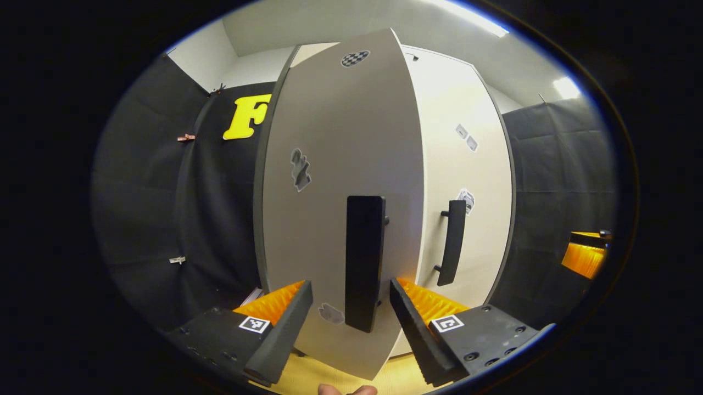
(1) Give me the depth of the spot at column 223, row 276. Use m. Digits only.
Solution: 0.671
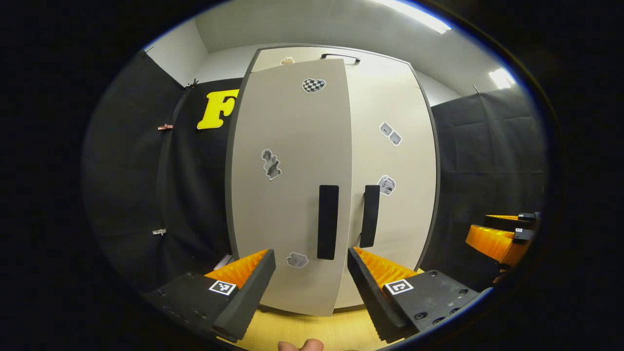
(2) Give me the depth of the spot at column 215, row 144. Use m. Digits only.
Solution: 0.780
